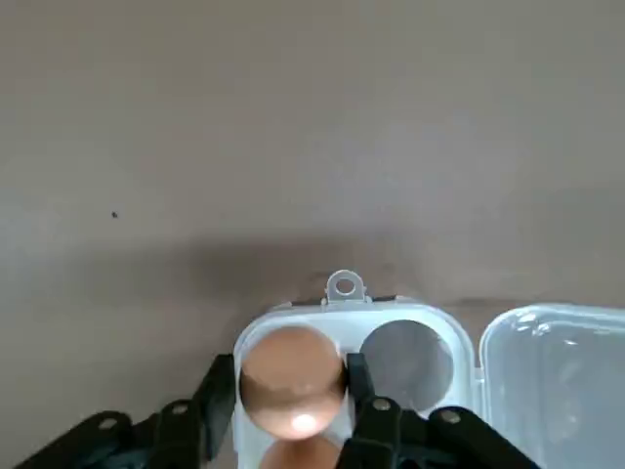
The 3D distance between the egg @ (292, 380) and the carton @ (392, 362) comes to 0.057 m.
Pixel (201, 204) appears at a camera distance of 0.194 m.
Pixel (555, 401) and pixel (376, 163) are 0.133 m apart.
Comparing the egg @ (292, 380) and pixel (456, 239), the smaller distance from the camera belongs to the egg @ (292, 380).
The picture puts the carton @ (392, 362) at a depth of 0.171 m.
